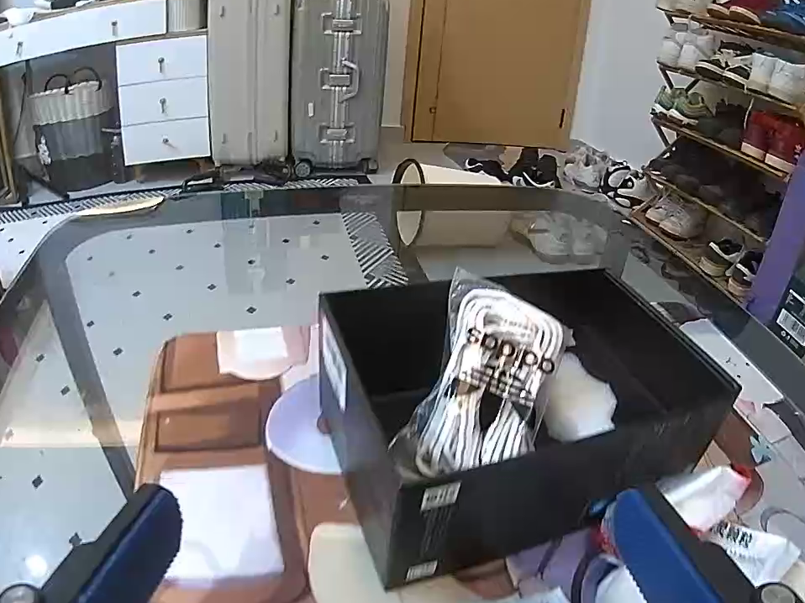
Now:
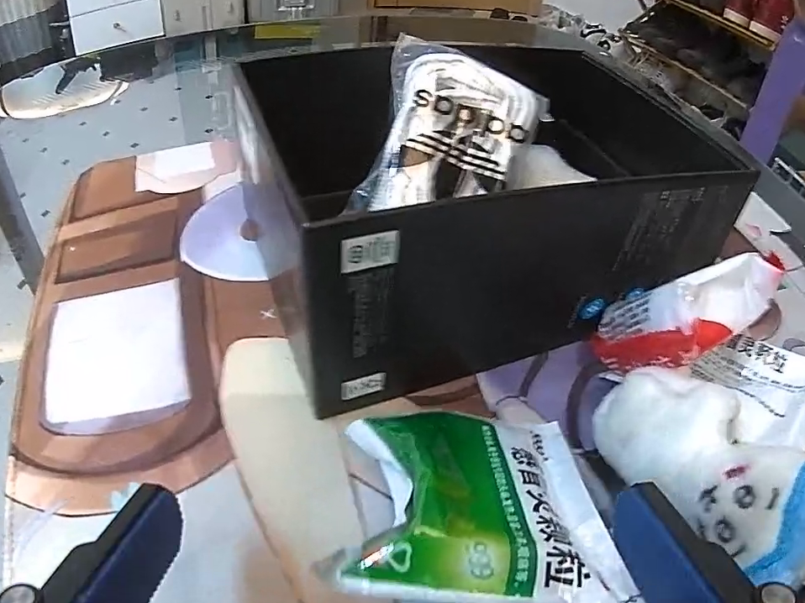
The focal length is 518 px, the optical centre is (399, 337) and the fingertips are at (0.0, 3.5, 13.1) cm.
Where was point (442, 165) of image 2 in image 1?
[485, 394]
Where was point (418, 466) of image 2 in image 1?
out of view
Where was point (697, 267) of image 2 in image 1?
[686, 469]
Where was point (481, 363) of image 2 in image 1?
[509, 550]
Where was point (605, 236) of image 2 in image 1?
[608, 460]
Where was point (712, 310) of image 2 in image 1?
[688, 517]
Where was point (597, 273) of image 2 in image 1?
[602, 483]
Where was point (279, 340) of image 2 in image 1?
[353, 526]
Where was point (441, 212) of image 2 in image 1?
[490, 470]
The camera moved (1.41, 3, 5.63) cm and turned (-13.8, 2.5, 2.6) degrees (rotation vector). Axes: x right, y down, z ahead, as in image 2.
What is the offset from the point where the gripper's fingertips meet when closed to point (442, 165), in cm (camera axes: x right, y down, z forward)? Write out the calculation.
Same point in image 1: (485, 394)
Lens distortion: too large to triangulate
Estimated depth ≈ 18.1 cm
Right of the camera ≈ 1.6 cm
Down from the camera ≈ -6.3 cm
Offset = (right, down, depth) − fingertips = (1.6, -6.3, 18.1) − (0.0, 3.5, 13.1) = (1.6, -9.8, 5.0) cm
Is that point where the fingertips would close? no
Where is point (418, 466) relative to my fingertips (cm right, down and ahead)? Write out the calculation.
Same point in image 1: out of view, so can't triangulate
Estimated depth ≈ 11.9 cm
Right of the camera = (x − centre x) × depth ÷ focal length = (418 − 399) × 11.9 ÷ 518 = 0.4 cm
Down from the camera = (y − centre y) × depth ÷ focal length = (466 − 337) × 11.9 ÷ 518 = 3.0 cm
Offset = (right, down, depth) − fingertips = (0.4, 3.0, 11.9) − (0.0, 3.5, 13.1) = (0.4, -0.5, -1.2) cm
Is that point where the fingertips would close? yes
